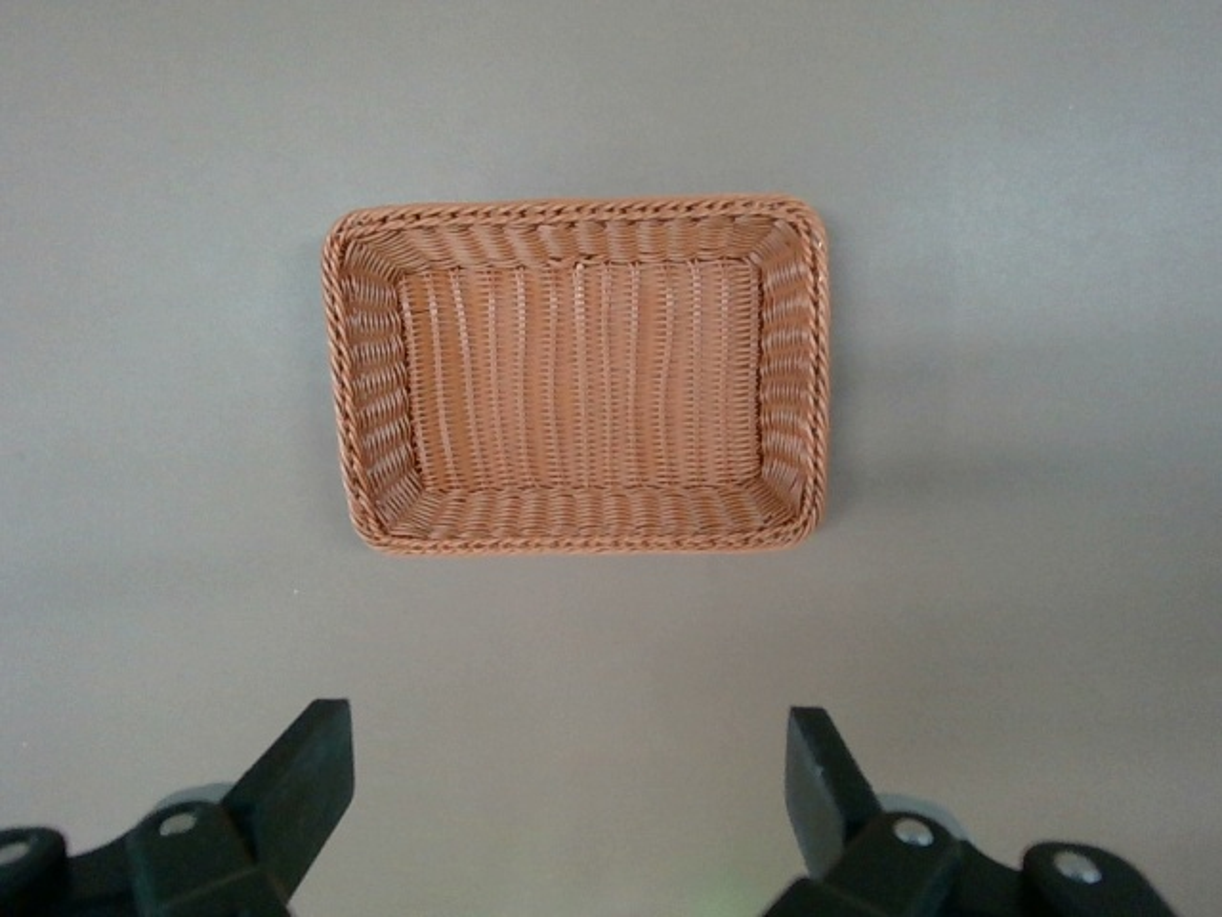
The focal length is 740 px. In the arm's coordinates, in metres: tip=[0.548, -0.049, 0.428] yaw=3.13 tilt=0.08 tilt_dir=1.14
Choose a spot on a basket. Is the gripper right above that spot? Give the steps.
Basket: pixel (575, 209)
Going straight down, the gripper lands at: (621, 459)
Offset right in the image ≈ -0.025 m
Offset up in the image ≈ 0.180 m
Image right, in the arm's axes = (cos(yaw), sin(yaw)) = (cos(3.13), sin(3.13)) = (-1.000, 0.012)
Image up, in the arm's axes = (-sin(yaw), cos(yaw)) = (-0.012, -1.000)
Move = offset right * image right + offset up * image up = -0.025 * (-1.000, 0.012) + 0.180 * (-0.012, -1.000) = (0.023, -0.180) m
Goal = tip + move = (0.548, -0.049) + (0.023, -0.180) = (0.571, -0.229) m
Distance to move = sqrt(0.023^2 + (-0.180)^2) = 0.181 m
Lined up (within 0.02 m)? 0.181 >= 0.02, so no
